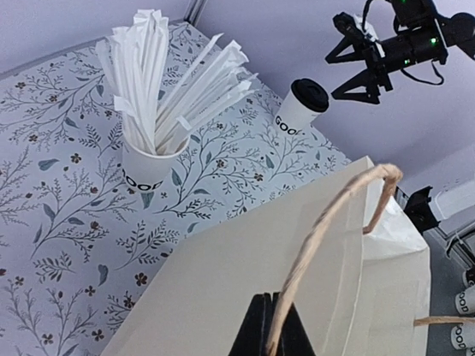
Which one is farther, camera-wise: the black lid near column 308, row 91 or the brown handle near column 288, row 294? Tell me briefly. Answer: The black lid is more distant.
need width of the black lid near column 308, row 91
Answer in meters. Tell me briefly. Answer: Probably around 0.085 m.
